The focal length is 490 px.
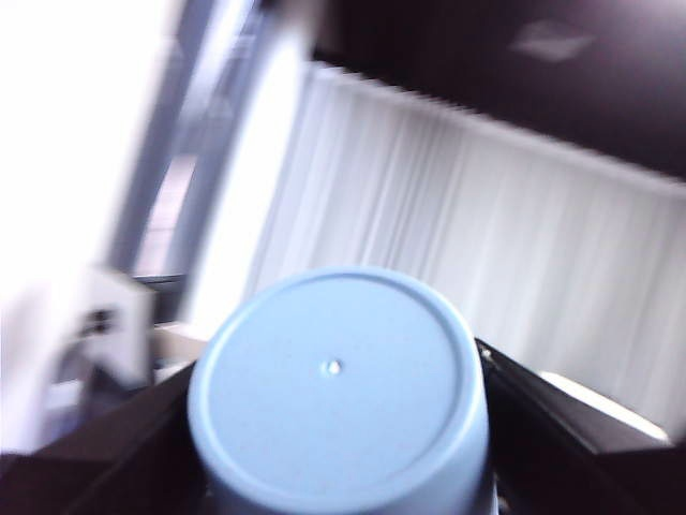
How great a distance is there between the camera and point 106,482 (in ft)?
0.24

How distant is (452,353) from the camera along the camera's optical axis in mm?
96

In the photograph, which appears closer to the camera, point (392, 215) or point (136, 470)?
point (136, 470)

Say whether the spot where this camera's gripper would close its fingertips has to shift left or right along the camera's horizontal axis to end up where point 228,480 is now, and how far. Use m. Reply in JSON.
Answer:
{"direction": "left", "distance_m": 0.020}

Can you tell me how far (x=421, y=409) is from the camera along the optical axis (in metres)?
0.09

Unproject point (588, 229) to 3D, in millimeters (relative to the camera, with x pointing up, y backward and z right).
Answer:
(176, -2950, 1435)

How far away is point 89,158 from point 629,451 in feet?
4.30

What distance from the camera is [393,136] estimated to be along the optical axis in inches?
128.36

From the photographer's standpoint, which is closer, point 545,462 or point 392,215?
point 545,462

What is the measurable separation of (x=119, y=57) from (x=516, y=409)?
1348mm

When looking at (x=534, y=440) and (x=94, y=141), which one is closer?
(x=534, y=440)

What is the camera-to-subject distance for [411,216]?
3197mm

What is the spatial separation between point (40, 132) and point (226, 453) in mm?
1112

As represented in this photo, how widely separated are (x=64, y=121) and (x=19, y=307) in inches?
16.06

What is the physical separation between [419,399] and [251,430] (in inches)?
1.23

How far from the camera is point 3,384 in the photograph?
104.8 centimetres

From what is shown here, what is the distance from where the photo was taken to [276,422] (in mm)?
89

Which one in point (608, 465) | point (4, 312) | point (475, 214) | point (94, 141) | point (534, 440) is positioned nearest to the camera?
point (608, 465)

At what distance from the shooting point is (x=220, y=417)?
0.09 meters

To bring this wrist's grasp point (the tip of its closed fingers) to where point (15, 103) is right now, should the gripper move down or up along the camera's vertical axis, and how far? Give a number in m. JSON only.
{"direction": "up", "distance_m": 0.311}

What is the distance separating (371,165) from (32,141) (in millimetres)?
2463

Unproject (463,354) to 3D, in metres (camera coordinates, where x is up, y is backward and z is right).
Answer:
(-0.019, -0.094, 0.022)

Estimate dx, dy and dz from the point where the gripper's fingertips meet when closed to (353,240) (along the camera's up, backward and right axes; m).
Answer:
(0.144, -3.131, 0.015)

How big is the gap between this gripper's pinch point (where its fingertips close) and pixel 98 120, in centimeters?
124.6

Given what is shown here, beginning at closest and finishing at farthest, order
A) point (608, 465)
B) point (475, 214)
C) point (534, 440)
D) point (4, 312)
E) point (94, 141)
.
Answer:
point (608, 465)
point (534, 440)
point (4, 312)
point (94, 141)
point (475, 214)

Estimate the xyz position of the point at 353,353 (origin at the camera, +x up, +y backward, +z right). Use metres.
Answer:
(-0.019, -0.098, 0.000)

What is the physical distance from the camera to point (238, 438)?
3.45 inches
